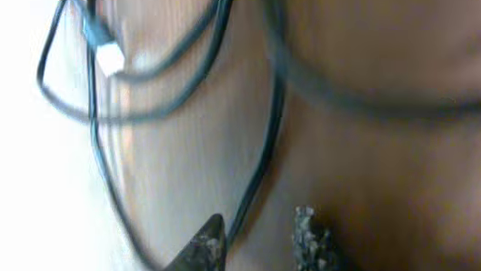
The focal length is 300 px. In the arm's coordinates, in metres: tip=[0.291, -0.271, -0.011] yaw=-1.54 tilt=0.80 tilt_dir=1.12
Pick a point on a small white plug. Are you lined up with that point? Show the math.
Small white plug: pixel (109, 58)
Spot straight below the gripper: (282, 231)
Gap right in the picture ≈ -0.147 m
Gap up in the picture ≈ 0.075 m
Picture right, in the arm's axes = (cos(yaw), sin(yaw)) = (cos(-1.54), sin(-1.54)) = (0.031, -1.000)
Picture up, in the arm's axes = (-sin(yaw), cos(yaw)) = (1.000, 0.031)
Move = gap right × picture right + gap up × picture up = -0.147 × (0.031, -1.000) + 0.075 × (1.000, 0.031) = (0.070, 0.149) m
Target = tip + move = (0.291, -0.271) + (0.070, 0.149) = (0.361, -0.122) m
Distance to move = √(0.070² + 0.149²) = 0.165 m
Lined up (within 0.02 m)? 0.165 ≥ 0.02, so no
